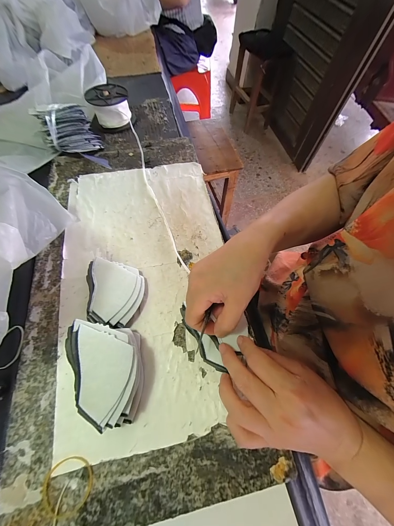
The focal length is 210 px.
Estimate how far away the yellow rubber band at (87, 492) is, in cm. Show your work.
Edges: (68, 456), (68, 518)
Physical size ≈ 6.1 cm
Size in pixels = 518 - 456 = 62 px
Distance from the camera = focal length · physical size / size in pixels = 210 · 6.1 / 62 = 20.7 cm
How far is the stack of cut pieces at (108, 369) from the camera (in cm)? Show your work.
Edges: (90, 322), (100, 433)
Physical size ≈ 12.7 cm
Size in pixels = √((100 - 90)² + (433 - 322)²) = 111 px
Distance from the camera = focal length · physical size / size in pixels = 210 · 12.7 / 111 = 24.0 cm
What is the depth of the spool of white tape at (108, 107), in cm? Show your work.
Edges: (100, 84), (117, 132)
Physical size ≈ 11.7 cm
Size in pixels = √((117 - 100)² + (132 - 84)²) = 51 px
Distance from the camera = focal length · physical size / size in pixels = 210 · 11.7 / 51 = 48.2 cm
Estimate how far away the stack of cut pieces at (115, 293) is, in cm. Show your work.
Edges: (115, 262), (115, 328)
Physical size ≈ 9.2 cm
Size in pixels = 328 - 262 = 66 px
Distance from the camera = focal length · physical size / size in pixels = 210 · 9.2 / 66 = 29.3 cm
